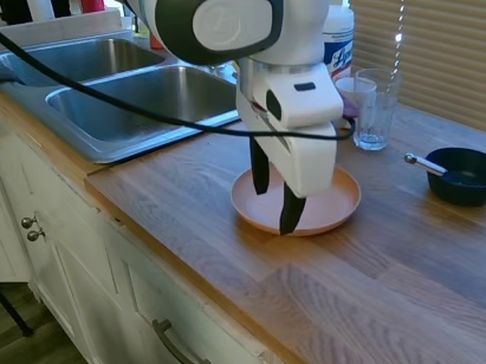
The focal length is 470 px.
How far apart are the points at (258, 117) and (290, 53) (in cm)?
11.6
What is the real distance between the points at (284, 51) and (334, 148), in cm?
10.4
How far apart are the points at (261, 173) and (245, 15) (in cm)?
26.7
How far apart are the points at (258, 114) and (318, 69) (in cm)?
10.3
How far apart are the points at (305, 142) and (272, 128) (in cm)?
7.7
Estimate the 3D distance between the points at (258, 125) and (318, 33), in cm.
14.0
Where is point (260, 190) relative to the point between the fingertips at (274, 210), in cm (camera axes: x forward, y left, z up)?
2.4, 2.0, 2.6
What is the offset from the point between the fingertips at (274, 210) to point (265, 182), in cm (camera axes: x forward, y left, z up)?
1.9, 1.3, 3.7
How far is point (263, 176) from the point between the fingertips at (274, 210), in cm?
4.9
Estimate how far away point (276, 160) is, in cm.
51.5
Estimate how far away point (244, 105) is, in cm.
58.2
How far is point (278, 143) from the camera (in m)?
0.499
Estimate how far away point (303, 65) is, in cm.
45.3
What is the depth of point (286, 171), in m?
0.492
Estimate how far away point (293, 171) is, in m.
0.474
